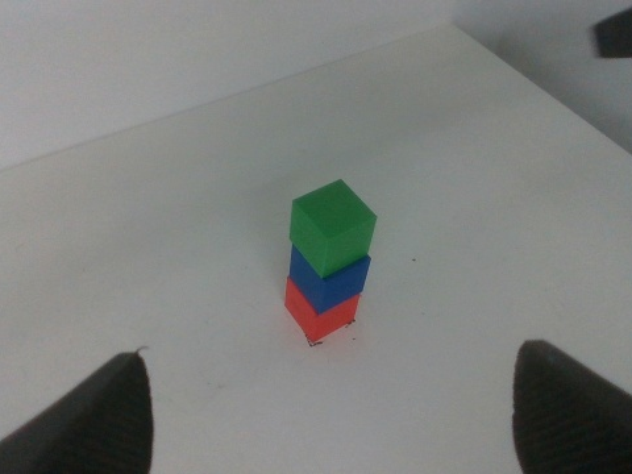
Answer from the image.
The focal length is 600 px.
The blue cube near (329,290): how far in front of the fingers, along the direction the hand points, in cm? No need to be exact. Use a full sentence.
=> The remaining forward travel before the fingers are even with the blue cube near (329,290) is 36 cm.
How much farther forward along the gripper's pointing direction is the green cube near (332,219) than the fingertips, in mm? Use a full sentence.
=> The forward offset of the green cube near (332,219) from the gripper's fingertips along the gripper's pointing direction is 337 mm.
